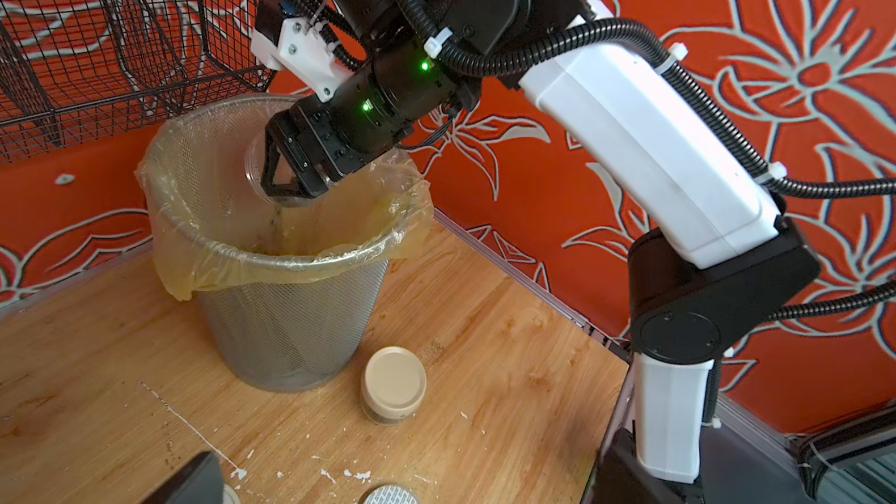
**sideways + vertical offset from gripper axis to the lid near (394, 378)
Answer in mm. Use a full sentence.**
To line the gripper up with the lid near (394, 378) in its own frame, it should move 15 mm left and 263 mm down.

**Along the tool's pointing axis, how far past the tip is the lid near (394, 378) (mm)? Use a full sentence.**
In the pointing direction, the distance still to close between the jaws and the lid near (394, 378) is 301 mm.

